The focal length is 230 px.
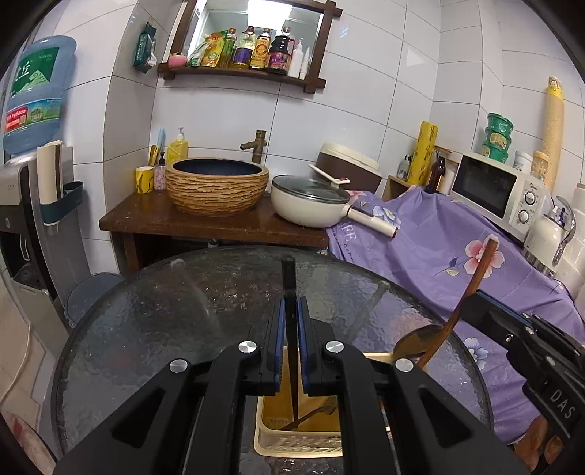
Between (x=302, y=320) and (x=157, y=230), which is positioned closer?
(x=302, y=320)

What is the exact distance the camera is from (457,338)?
1.274ft

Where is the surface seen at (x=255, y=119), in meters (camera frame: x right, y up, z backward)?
(-0.170, 0.587, -0.912)

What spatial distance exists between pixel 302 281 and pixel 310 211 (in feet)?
0.902

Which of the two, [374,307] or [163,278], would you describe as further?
[374,307]

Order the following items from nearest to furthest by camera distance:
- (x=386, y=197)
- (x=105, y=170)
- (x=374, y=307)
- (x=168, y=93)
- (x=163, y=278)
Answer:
1. (x=163, y=278)
2. (x=374, y=307)
3. (x=105, y=170)
4. (x=168, y=93)
5. (x=386, y=197)

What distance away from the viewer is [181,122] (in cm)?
84.1

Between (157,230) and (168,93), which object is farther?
(168,93)

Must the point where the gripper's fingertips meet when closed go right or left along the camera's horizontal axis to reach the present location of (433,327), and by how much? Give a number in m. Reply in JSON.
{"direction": "right", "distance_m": 0.112}

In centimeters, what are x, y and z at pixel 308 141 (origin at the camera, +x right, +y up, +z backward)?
(8.0, 50.9, -101.3)

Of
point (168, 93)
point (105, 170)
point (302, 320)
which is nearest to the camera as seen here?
point (302, 320)

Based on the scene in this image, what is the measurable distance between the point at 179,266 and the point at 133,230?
11.97 inches

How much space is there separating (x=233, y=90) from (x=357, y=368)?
3.620 feet

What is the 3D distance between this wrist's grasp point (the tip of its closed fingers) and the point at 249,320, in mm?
273

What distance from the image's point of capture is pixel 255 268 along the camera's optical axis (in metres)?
0.518

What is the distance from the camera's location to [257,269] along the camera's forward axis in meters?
0.516

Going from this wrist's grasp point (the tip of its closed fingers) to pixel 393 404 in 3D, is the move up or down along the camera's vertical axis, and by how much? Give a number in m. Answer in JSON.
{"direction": "down", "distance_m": 0.016}

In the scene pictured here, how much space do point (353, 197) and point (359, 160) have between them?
18.6cm

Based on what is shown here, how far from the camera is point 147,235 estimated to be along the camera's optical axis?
0.740 meters

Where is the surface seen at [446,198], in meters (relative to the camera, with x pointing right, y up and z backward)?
(0.687, 0.208, -0.807)

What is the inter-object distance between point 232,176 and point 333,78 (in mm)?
757

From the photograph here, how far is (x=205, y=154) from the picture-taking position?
0.946 m

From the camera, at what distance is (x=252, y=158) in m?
0.934

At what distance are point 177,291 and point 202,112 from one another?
0.855 metres

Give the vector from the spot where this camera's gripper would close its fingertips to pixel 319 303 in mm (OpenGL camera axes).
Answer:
(56, -83, -320)

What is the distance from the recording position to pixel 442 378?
295mm

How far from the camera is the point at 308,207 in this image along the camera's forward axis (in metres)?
0.695
